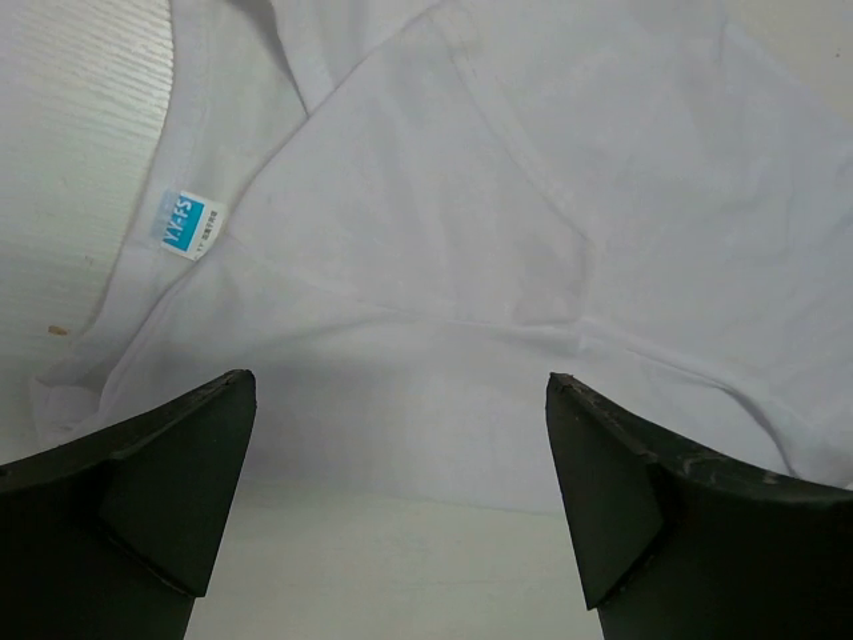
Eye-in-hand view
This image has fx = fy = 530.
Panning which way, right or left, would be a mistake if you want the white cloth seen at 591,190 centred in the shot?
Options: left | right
left
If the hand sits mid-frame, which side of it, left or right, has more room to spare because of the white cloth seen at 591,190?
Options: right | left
left
